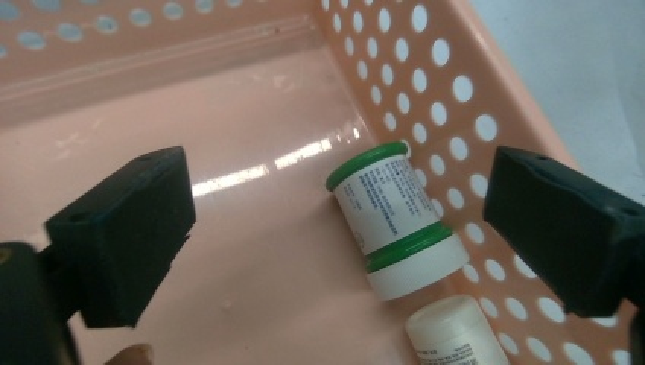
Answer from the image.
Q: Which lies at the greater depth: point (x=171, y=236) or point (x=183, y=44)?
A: point (x=183, y=44)
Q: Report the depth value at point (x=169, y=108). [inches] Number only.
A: 6.4
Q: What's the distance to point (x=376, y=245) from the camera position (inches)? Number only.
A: 5.0
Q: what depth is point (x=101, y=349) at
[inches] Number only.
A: 5.0
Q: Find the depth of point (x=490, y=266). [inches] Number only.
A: 4.9
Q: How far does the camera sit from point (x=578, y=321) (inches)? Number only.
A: 3.8
